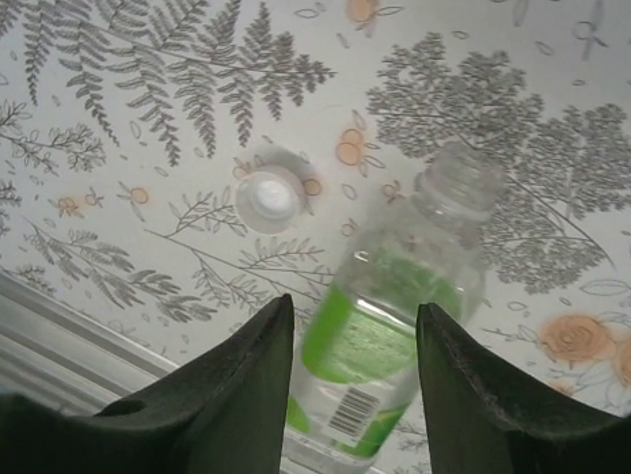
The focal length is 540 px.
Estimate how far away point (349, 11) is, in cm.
21.4
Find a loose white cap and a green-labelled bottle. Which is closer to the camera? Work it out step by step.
Loose white cap: at (270, 197), depth ~ 24.6 cm
Green-labelled bottle: at (379, 341), depth ~ 20.9 cm
Compare the depths: 20.9 < 24.6
Answer: green-labelled bottle
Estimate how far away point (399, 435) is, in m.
0.30
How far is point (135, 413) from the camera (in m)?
0.07
